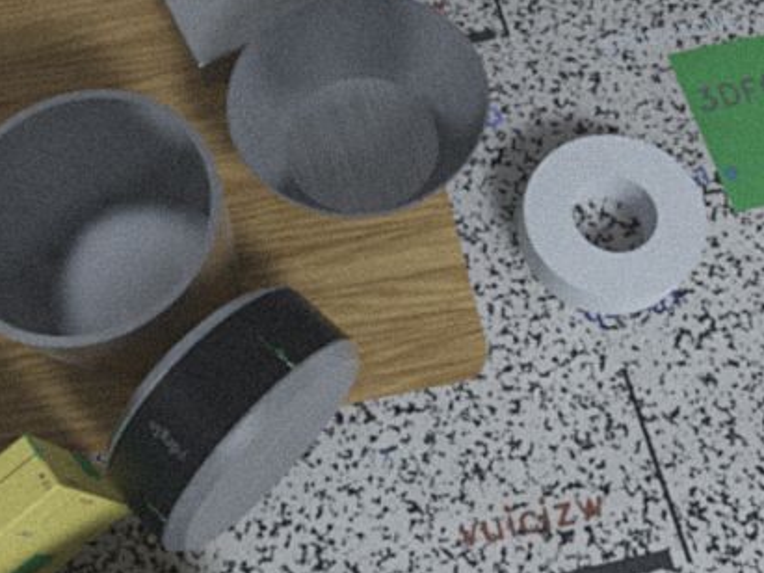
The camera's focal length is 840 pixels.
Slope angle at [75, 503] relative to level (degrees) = 90
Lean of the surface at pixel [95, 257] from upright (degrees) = 90
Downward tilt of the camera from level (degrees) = 71
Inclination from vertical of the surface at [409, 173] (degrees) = 90
